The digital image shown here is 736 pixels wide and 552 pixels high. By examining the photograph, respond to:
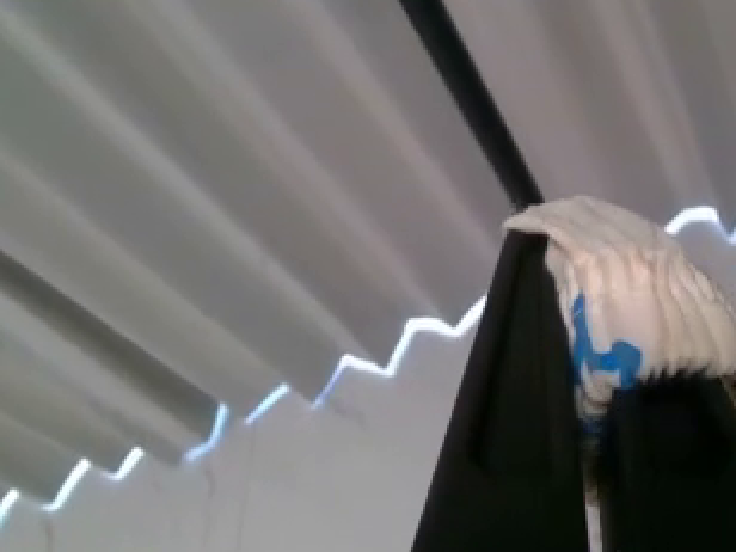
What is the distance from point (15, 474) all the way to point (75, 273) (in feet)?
2.20

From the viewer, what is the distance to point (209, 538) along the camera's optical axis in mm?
1564

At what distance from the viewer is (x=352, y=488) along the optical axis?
1463mm

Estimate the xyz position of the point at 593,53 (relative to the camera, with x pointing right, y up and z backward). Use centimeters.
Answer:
(33.3, 32.9, -110.3)

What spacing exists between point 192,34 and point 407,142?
1.134 ft

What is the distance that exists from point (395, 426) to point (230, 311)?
0.37m

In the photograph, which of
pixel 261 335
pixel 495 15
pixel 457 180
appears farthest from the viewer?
pixel 261 335

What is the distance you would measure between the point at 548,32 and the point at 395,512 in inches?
33.44

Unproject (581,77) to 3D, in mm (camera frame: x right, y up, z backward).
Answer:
(322, 299, -1131)

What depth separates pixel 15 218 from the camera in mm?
1297

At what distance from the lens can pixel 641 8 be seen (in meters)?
1.04

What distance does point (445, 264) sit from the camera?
1.41m

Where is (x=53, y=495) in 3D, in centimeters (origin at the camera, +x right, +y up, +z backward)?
(-68.0, -48.5, -186.4)

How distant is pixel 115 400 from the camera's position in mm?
1641

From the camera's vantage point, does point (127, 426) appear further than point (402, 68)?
Yes

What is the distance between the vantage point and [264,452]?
161.9 cm

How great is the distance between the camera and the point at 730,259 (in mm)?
1301

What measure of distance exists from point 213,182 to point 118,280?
0.28 meters

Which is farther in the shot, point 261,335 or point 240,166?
point 261,335

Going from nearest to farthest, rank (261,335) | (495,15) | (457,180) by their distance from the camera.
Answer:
(495,15) → (457,180) → (261,335)

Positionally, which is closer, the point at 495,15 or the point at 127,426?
the point at 495,15

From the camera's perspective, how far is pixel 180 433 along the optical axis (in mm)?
1731

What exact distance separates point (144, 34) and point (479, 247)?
2.093 feet
